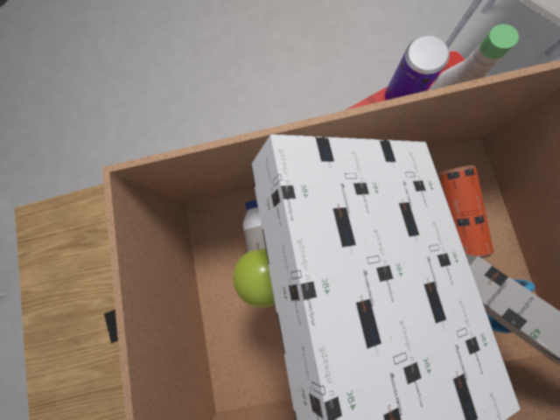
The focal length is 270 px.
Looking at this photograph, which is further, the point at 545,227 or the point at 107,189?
the point at 545,227

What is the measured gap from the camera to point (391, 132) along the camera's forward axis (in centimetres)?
39.3

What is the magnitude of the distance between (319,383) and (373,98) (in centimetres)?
52.2

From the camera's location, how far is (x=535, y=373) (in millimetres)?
404

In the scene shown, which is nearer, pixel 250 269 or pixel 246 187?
pixel 250 269

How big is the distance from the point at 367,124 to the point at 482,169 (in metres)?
0.307

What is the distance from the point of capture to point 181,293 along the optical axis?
0.448 metres

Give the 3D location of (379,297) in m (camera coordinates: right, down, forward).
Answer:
(0.085, 0.075, 0.234)

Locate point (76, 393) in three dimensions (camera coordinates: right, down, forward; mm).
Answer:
(-381, 344, 510)

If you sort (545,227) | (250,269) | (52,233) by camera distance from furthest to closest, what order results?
(52,233) > (545,227) > (250,269)

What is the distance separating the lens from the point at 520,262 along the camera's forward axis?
474mm

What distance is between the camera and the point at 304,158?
0.248 metres

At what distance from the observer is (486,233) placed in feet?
1.270

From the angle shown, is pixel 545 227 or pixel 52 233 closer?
pixel 545 227

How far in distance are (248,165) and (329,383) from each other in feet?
0.975

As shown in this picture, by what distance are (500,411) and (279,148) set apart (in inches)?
12.25

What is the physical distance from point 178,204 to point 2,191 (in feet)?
5.576

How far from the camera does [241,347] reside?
49.3cm

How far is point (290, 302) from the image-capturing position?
0.745ft

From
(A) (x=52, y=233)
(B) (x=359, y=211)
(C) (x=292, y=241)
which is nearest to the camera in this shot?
(C) (x=292, y=241)

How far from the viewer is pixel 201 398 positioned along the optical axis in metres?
0.439

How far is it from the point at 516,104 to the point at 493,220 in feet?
0.669

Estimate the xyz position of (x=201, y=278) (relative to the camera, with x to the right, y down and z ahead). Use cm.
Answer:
(-14.9, 13.1, 51.9)
